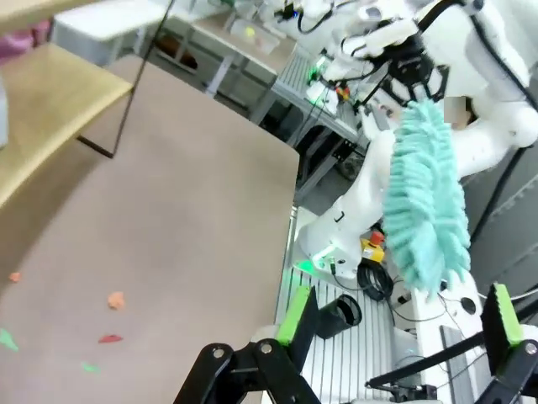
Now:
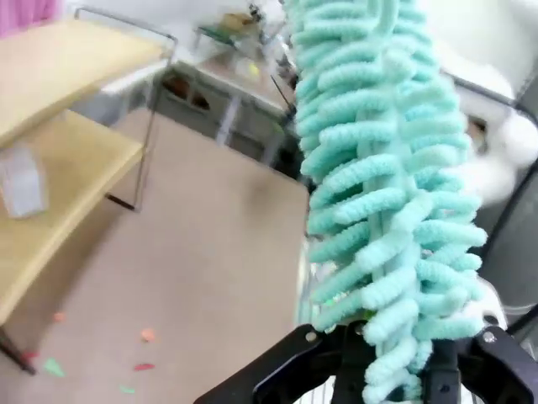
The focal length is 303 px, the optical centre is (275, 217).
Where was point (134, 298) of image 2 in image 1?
[102, 258]
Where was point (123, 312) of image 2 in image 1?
[88, 274]
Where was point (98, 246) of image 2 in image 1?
[67, 195]
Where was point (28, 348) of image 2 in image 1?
out of view
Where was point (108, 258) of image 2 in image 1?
[76, 210]
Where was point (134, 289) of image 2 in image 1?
[102, 248]
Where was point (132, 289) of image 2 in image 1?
[100, 248]
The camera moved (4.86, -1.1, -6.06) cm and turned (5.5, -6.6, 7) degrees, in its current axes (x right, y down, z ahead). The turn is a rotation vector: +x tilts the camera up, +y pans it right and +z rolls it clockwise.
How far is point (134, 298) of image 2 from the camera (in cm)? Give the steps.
In image 1: (102, 258)
Lens distortion: too large to triangulate
Depth by eye ≈ 53.8 cm
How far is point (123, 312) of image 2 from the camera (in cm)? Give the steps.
In image 1: (88, 274)
Lens distortion: too large to triangulate
Depth by eye ≈ 49.6 cm
